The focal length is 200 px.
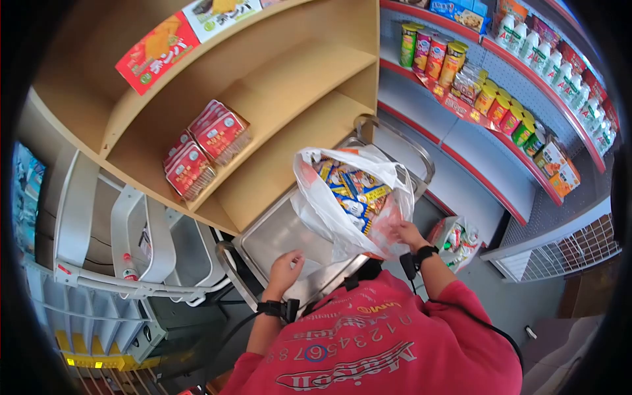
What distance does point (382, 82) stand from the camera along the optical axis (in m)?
1.17

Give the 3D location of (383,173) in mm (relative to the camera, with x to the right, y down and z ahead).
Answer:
(179, -58, 555)

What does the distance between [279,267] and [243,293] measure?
0.687 ft

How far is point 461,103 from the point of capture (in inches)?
24.61

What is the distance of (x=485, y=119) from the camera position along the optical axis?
57.3cm

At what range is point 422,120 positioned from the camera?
95.9 centimetres

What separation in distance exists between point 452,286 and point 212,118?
2.481ft

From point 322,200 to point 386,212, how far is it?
9.34 inches

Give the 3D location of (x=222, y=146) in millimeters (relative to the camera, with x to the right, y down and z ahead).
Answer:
(-264, -128, 494)

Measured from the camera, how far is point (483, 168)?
89.6 centimetres

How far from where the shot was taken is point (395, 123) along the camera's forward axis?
4.114 feet

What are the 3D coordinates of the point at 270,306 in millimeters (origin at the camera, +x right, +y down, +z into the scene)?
(-108, 248, 389)

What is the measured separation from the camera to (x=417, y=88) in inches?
40.96

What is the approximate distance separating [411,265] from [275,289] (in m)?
0.34

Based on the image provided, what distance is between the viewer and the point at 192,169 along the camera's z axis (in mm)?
475

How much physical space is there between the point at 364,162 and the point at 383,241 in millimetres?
276

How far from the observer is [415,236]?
493 millimetres
